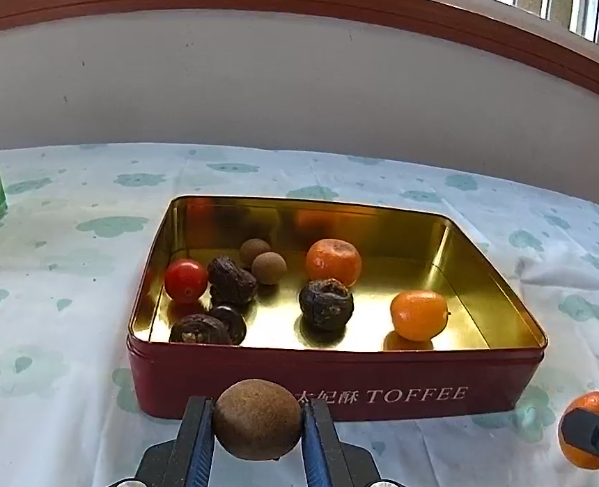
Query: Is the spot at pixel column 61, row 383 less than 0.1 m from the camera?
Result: no
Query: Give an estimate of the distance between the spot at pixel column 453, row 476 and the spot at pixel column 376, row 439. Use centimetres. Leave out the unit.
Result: 5
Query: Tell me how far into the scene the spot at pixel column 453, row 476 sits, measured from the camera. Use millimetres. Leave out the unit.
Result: 187
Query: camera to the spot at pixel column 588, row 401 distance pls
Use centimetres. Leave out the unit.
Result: 17
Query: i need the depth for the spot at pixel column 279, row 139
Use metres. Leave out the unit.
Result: 0.74
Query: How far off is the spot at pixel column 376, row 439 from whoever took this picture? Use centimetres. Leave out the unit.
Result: 21
